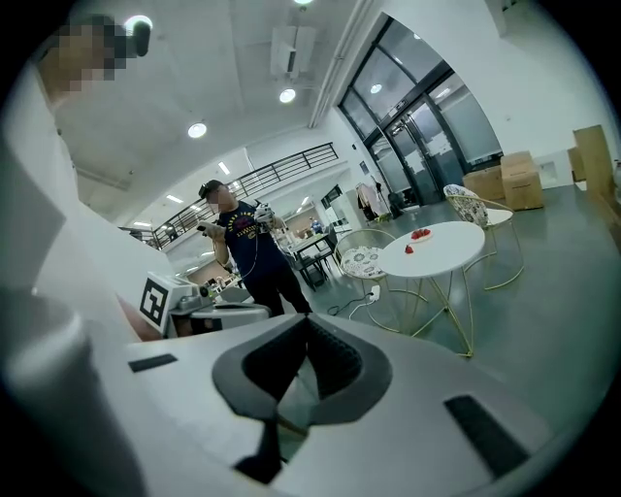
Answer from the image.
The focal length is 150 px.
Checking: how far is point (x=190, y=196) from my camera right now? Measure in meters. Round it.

The distance from the camera to point (x=190, y=196) is 4.27 m.

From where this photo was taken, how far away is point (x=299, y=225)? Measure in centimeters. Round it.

The camera sees point (x=299, y=225) at a depth of 554 cm.

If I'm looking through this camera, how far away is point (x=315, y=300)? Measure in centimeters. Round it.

The distance between the lens and point (x=315, y=300) is 207 cm.

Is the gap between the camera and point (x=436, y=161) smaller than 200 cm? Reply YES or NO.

NO

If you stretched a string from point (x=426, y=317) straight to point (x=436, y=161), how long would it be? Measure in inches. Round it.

The straight-line distance between point (x=426, y=317) and point (x=436, y=161) is 148 in.

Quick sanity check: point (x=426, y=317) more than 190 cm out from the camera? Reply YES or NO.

NO

